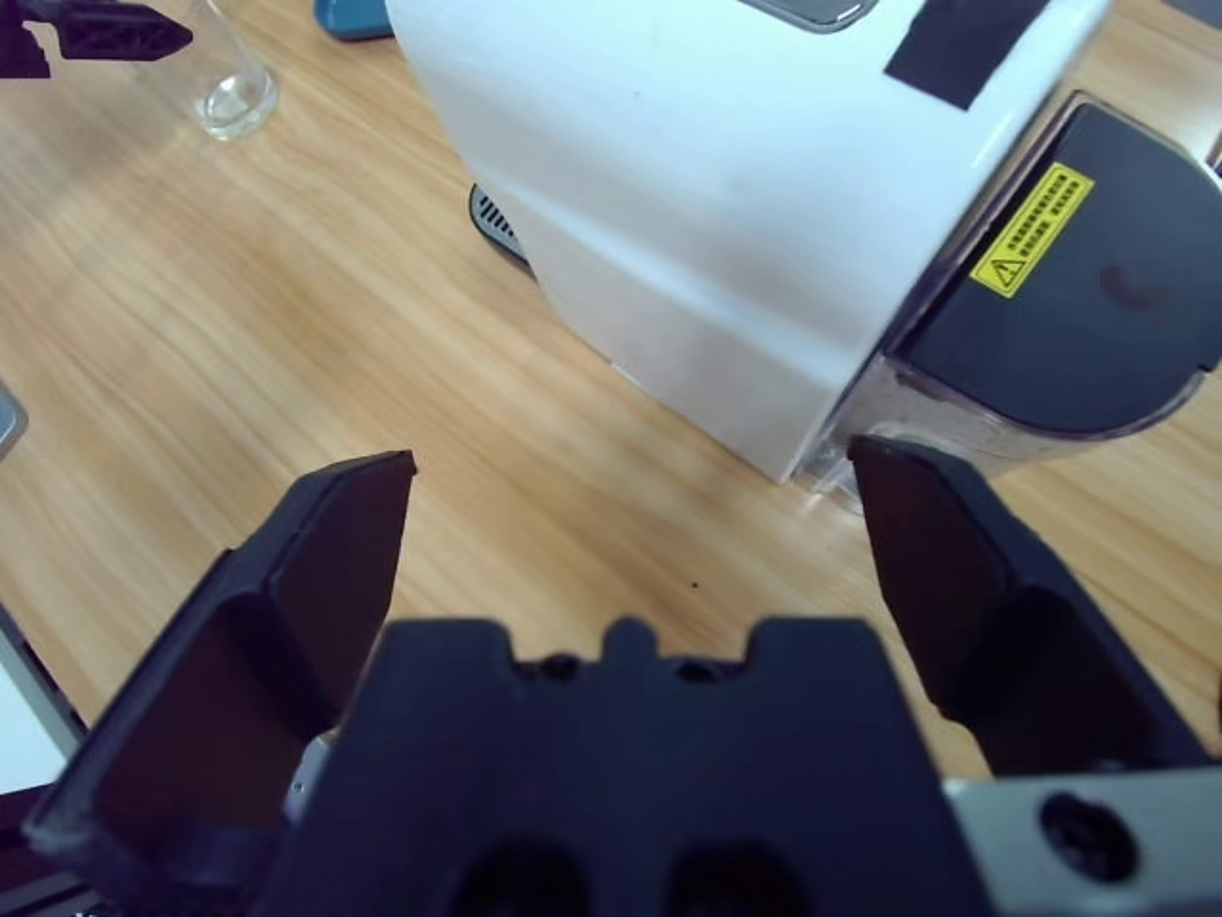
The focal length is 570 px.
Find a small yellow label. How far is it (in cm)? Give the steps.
Position in the image: (1062, 190)
Endpoints: (1014, 215), (1052, 243)
Apparent size = sqrt((1052 - 1014)^2 + (243 - 215)^2) = 47 px
Physical size: about 1.3 cm
Distance = focal length * physical size / apparent size = 570 * 1.3 / 47 = 15.8 cm
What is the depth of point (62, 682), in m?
0.35
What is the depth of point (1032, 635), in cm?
7.3
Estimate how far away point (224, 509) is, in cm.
35.9
